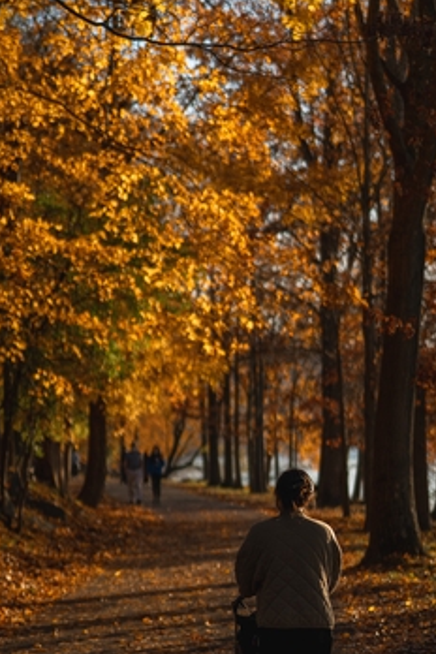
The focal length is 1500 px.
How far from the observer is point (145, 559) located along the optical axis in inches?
1167

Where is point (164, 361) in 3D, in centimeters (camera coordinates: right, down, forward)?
(-129, 84, 3618)

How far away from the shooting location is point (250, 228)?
28.5 meters

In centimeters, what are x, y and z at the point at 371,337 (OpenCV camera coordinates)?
(344, 24, 3412)

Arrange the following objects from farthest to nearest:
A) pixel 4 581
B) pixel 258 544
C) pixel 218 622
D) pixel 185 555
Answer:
pixel 185 555
pixel 4 581
pixel 218 622
pixel 258 544

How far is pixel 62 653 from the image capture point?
50.2ft

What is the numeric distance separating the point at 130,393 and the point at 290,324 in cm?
456

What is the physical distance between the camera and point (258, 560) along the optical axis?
365 inches

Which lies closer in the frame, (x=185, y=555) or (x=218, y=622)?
(x=218, y=622)

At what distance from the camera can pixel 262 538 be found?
365 inches

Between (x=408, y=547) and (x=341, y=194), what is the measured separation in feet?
30.3

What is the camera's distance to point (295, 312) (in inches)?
1533

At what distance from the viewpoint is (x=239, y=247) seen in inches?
994

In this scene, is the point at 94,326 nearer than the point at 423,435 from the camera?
Yes

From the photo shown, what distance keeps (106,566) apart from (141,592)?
5.88m

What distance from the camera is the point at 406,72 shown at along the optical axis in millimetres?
24955

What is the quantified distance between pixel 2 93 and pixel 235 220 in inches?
176

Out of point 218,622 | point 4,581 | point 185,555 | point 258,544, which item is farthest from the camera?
point 185,555

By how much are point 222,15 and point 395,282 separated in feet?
31.8

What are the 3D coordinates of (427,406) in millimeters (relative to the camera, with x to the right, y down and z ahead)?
(4614, 1772, 33397)

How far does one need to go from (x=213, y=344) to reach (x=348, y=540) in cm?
682

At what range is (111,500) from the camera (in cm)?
5453

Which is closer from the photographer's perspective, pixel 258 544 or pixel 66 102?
pixel 258 544
